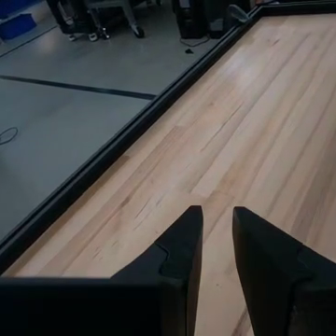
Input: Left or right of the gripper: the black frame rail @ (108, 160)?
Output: left
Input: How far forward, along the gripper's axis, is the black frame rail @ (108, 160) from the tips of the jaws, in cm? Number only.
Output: 28.9
